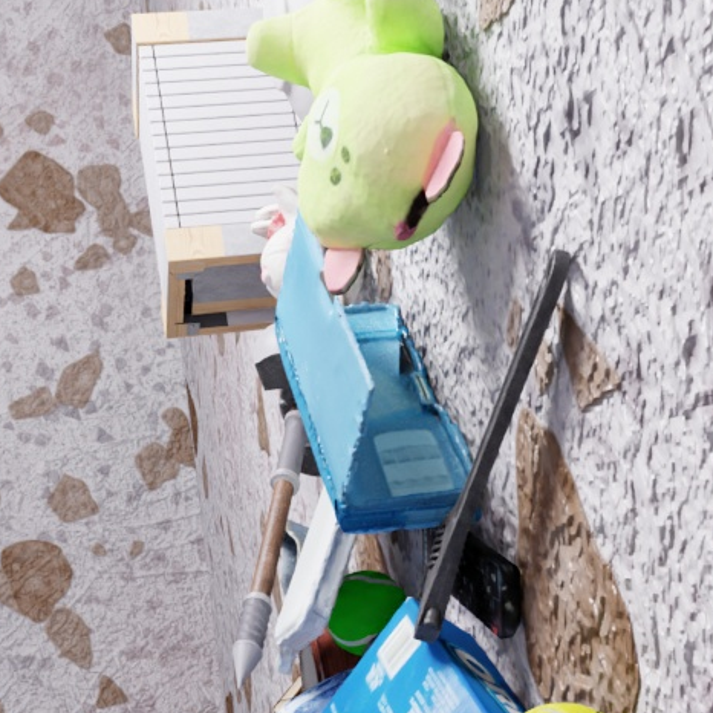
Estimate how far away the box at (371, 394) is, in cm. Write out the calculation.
Edge pixels: (296, 221), (431, 529)
True size ≈ 21.2 cm
Size in pixels = sqrt((431 - 296)^2 + (529 - 221)^2) = 336 px
Focal length ≈ 1400 px
Distance from the camera = focal length * true size / size in pixels = 1400 * 21.2 / 336 = 88.3 cm
